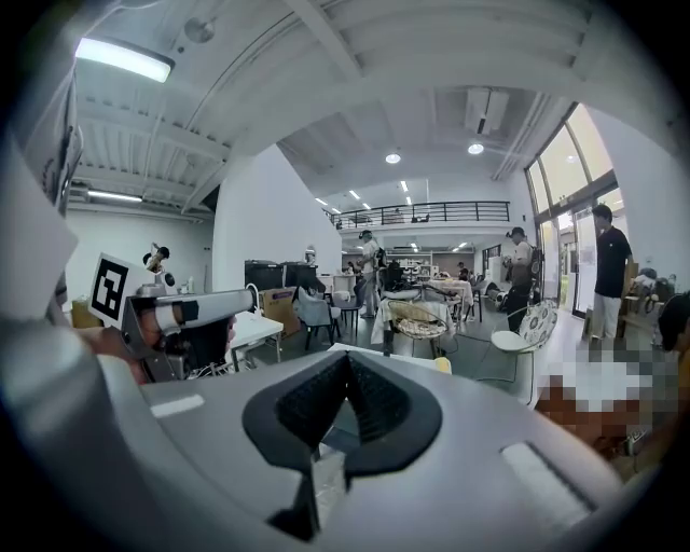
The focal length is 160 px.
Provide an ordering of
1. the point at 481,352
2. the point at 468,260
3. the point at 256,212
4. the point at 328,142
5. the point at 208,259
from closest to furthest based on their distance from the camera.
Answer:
1. the point at 481,352
2. the point at 256,212
3. the point at 208,259
4. the point at 328,142
5. the point at 468,260

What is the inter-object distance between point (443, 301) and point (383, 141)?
20.075ft

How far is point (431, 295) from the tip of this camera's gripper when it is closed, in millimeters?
1552

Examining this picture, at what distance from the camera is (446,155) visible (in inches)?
188.09

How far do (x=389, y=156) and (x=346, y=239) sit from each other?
3741 millimetres

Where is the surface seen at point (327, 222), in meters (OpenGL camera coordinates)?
(-0.643, 1.433, -4.594)

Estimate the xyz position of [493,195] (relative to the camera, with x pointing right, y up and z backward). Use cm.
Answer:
(552.6, 292.7, -468.6)

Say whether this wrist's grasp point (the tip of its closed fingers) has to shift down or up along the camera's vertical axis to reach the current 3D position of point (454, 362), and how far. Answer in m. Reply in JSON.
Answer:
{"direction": "down", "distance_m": 0.908}

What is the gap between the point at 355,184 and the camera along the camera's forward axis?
24.311 feet

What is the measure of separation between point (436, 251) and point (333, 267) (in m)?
4.90

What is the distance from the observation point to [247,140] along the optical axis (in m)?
1.36

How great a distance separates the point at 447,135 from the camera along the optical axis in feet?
12.76

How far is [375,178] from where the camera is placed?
22.414 ft

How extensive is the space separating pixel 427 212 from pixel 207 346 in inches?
276.84

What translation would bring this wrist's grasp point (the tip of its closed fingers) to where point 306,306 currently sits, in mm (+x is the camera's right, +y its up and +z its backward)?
(-458, -329, -1614)

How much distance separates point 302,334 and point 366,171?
7125mm

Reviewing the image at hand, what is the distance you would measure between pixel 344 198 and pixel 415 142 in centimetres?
447.2

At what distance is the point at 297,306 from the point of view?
1.81 metres

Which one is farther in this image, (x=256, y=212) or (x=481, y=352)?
(x=256, y=212)

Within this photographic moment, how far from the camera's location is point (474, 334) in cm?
201.5

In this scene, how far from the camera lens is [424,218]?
6.12m

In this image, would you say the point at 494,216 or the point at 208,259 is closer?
the point at 208,259

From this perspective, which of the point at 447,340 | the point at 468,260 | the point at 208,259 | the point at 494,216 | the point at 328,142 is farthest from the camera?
the point at 468,260

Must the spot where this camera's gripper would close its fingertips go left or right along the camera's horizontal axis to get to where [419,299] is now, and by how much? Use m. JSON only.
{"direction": "right", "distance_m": 0.707}

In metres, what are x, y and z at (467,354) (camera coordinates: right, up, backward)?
(1.373, -0.961, -1.529)

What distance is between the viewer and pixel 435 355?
1.39m

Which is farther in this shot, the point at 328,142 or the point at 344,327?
the point at 328,142
